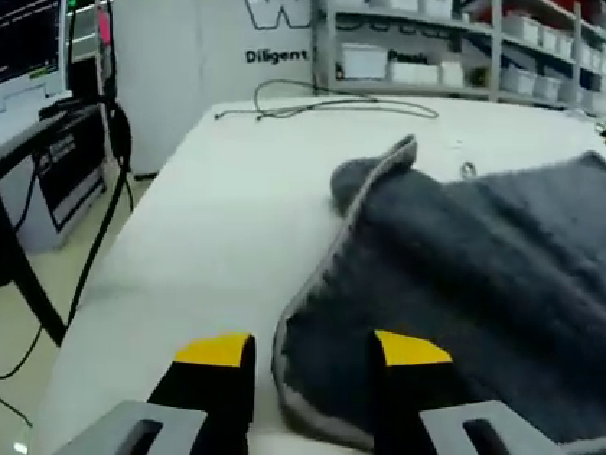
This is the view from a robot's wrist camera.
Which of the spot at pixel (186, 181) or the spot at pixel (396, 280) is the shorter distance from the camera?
the spot at pixel (396, 280)
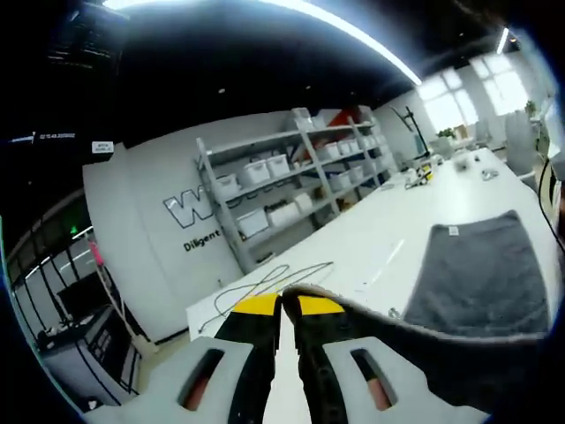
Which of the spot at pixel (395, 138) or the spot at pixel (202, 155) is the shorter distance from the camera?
the spot at pixel (202, 155)
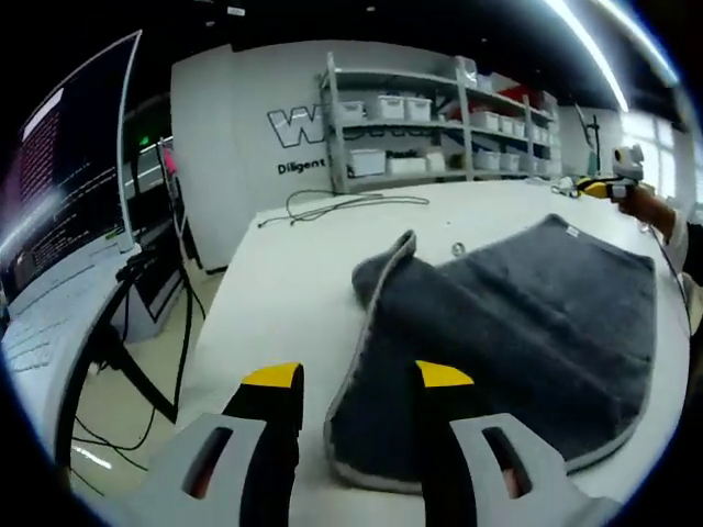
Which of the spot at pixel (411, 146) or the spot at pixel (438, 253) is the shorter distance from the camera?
the spot at pixel (438, 253)
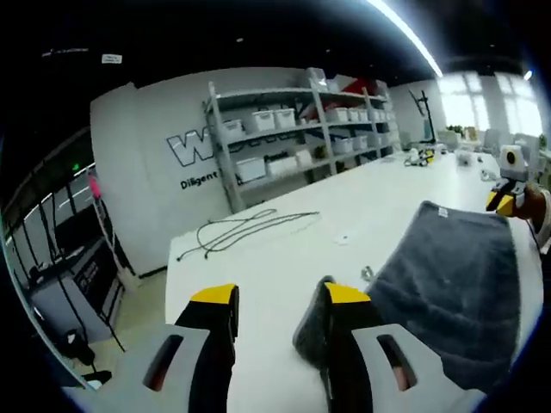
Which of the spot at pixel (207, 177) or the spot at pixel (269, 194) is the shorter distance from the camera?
the spot at pixel (207, 177)
